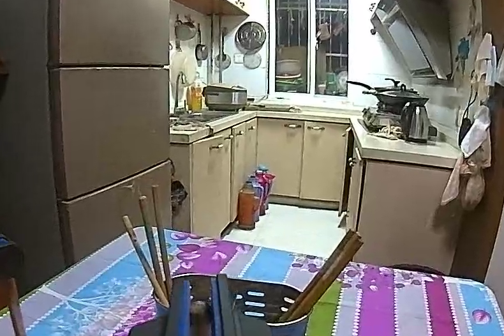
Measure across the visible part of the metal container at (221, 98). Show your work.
Actual size ~ 35.3 cm
Opposite edges: (204, 97), (247, 97)
Size in the image = 247 - 204 = 43 px
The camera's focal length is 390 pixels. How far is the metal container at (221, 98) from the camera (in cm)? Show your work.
Depth = focal length * actual size / size in the image = 390 * 35.3 / 43 = 320.2 cm
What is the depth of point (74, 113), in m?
0.980
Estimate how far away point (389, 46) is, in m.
3.022
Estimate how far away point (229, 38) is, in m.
3.490
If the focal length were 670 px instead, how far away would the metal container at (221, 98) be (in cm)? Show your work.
Depth = focal length * actual size / size in the image = 670 * 35.3 / 43 = 550.0 cm
